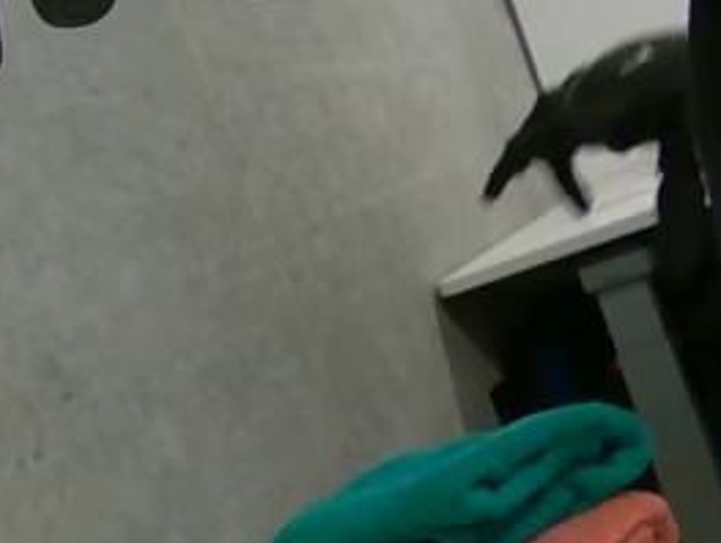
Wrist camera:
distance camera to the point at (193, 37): 1.4 m
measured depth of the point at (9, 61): 1.0 m
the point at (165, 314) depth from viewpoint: 1.1 m
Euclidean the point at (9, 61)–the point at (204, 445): 0.4 m
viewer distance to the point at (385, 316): 1.6 m
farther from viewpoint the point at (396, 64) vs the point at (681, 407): The point at (396, 64)
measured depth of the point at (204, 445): 1.1 m
